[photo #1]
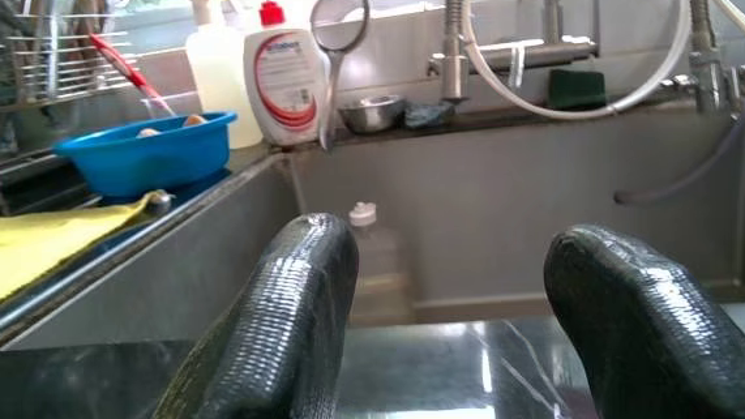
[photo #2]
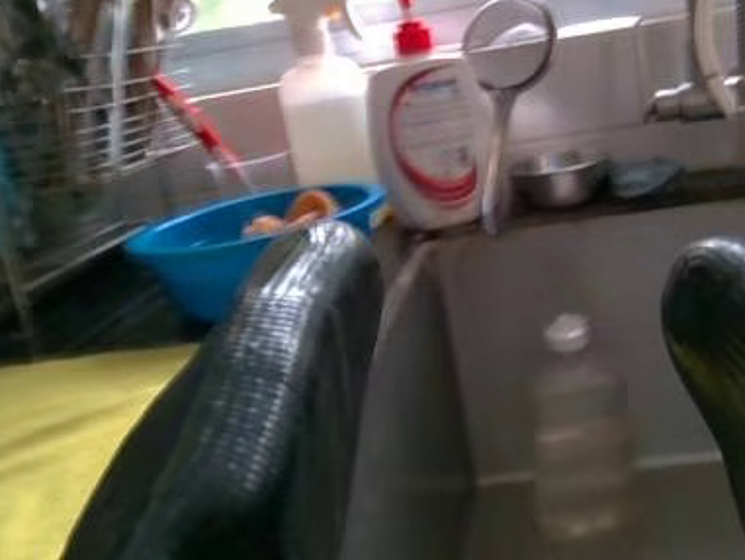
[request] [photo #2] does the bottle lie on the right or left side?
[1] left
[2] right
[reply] 2
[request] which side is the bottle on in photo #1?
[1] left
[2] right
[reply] 1
